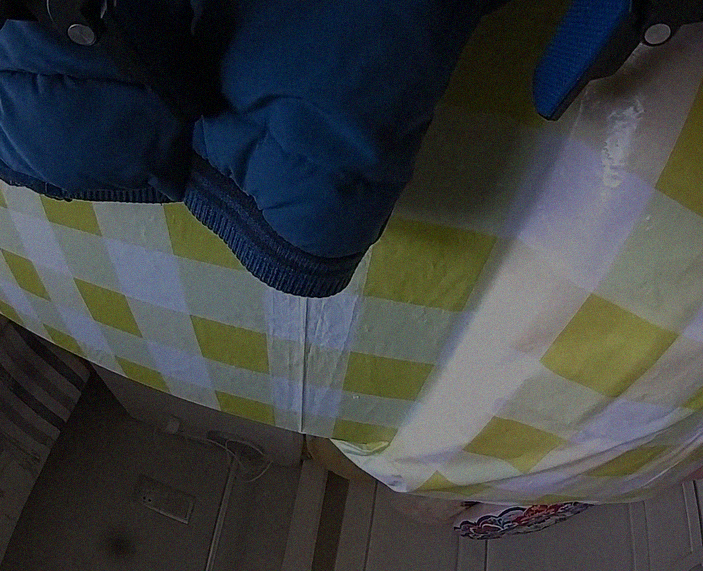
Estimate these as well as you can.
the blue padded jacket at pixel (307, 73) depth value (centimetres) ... 8.2
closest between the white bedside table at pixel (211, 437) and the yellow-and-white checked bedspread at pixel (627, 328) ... yellow-and-white checked bedspread
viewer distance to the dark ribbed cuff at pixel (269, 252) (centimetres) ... 11.9
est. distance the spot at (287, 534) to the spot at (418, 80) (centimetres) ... 102.5
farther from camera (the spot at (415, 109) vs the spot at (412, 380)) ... spot at (412, 380)
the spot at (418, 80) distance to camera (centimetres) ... 8.0
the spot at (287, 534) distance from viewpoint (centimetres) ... 83.5
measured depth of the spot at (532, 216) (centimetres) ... 14.9
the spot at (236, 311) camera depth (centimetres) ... 24.1
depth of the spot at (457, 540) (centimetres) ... 83.3
